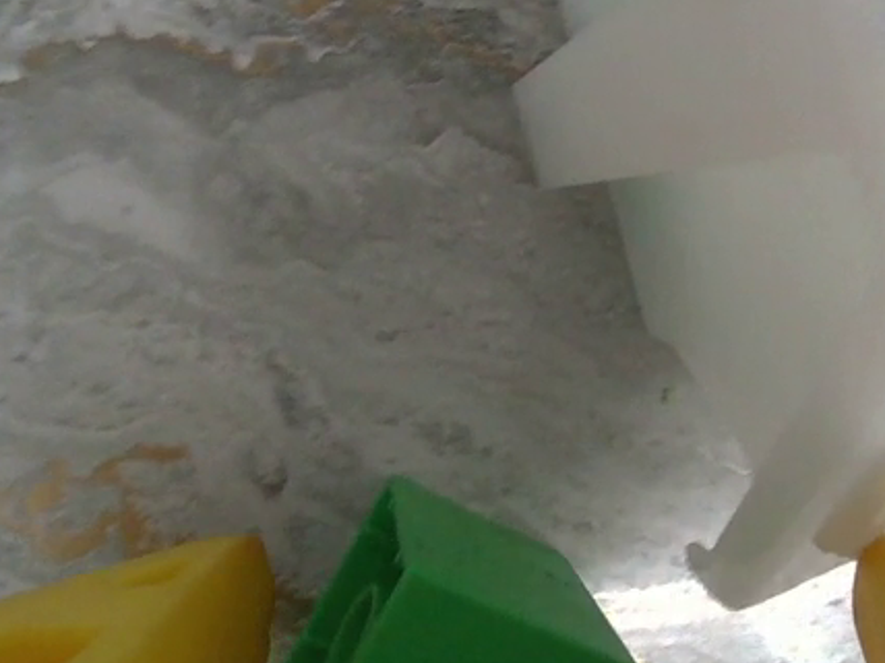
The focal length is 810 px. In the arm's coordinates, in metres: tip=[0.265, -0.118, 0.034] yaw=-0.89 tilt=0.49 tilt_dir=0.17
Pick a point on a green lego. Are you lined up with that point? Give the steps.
Green lego: at (460, 649)
Spot straight below the gripper: (560, 582)
Error right in the image ≈ -0.014 m
Error up in the image ≈ 0.001 m
Image right, in the arm's axes = (cos(yaw), sin(yaw)) = (cos(-0.89), sin(-0.89)) = (0.629, -0.777)
Image up, in the arm's axes = (-sin(yaw), cos(yaw)) = (0.777, 0.629)
Move = error right × image right + error up × image up = -0.014 × (0.629, -0.777) + 0.001 × (0.777, 0.629) = (-0.008, 0.012) m
Goal = tip + move = (0.265, -0.118) + (-0.008, 0.012) = (0.257, -0.106) m
Length of the move = √((-0.008)² + 0.012²) = 0.014 m
Lined up (within 0.02 m)? 0.014 < 0.02, so yes
